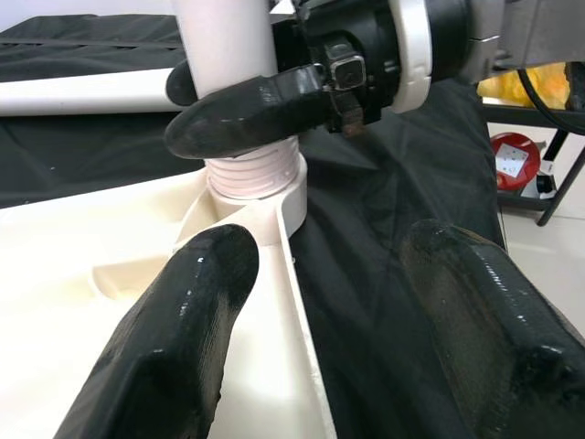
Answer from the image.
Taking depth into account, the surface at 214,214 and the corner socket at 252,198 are 29mm apart.
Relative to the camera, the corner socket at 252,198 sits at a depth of 185mm.
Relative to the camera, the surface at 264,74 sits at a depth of 151mm.
